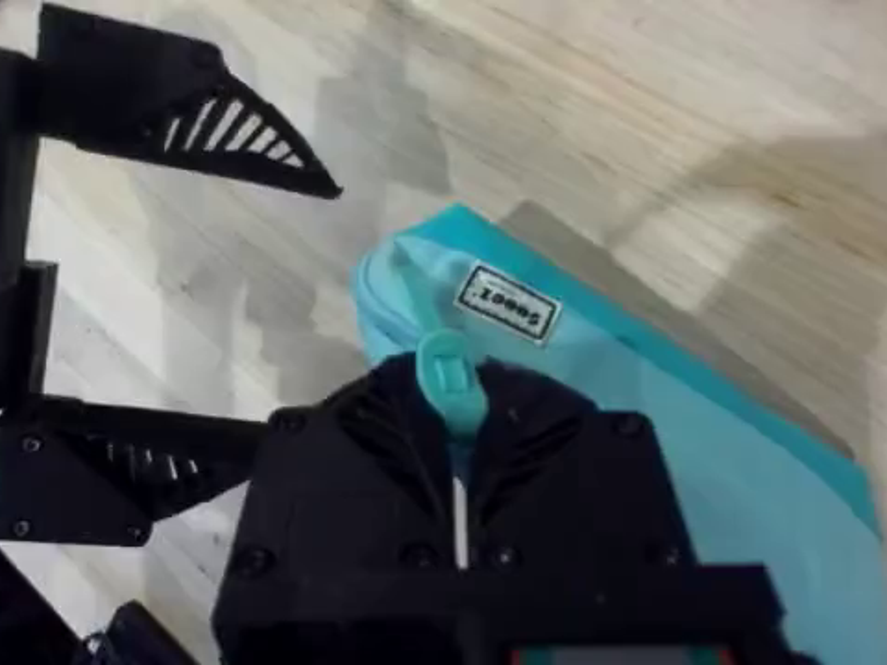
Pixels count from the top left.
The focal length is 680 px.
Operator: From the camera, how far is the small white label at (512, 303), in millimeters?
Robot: 226 millimeters
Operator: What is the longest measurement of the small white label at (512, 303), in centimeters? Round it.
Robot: 3 centimeters
